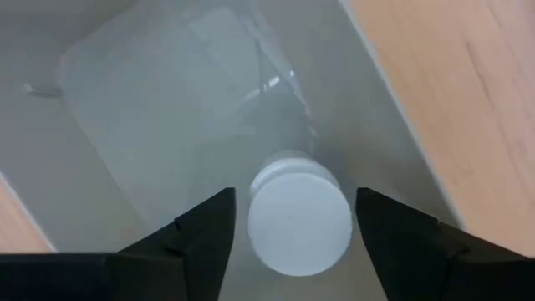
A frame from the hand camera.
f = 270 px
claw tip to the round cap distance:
2.2 cm
